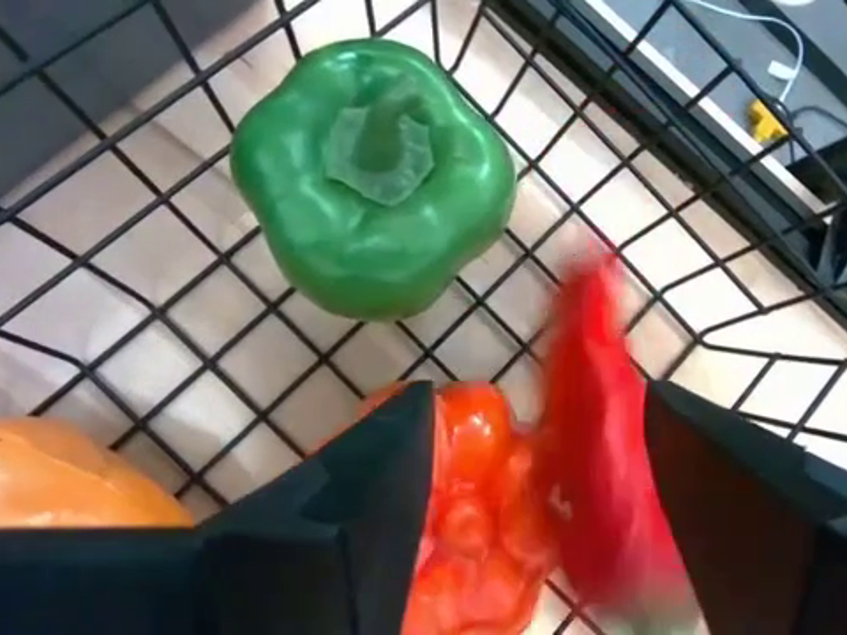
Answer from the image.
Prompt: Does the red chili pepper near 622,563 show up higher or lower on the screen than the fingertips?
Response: Lower.

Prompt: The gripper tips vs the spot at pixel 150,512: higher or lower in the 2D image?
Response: Higher.

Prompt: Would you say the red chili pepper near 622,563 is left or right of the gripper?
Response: Right.

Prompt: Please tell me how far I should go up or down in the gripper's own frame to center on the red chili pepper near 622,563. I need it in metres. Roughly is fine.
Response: 0.08 metres down.

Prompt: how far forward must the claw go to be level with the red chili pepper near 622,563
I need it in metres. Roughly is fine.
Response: 0.04 metres.

